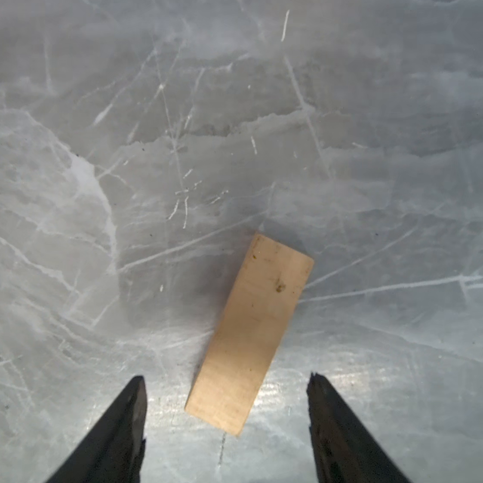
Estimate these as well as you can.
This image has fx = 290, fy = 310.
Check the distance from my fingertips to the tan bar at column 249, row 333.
0.025 metres
